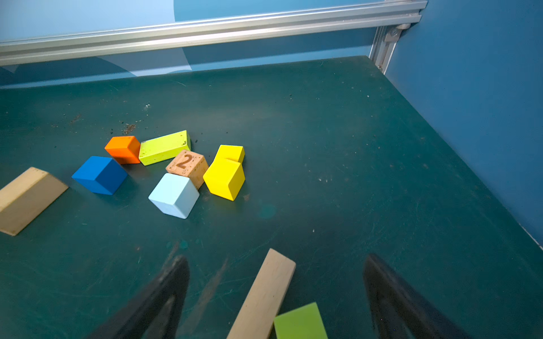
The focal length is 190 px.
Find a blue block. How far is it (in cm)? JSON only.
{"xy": [100, 174], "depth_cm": 20.8}
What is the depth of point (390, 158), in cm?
24.3
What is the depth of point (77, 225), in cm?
20.1
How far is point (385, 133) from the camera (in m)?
0.273
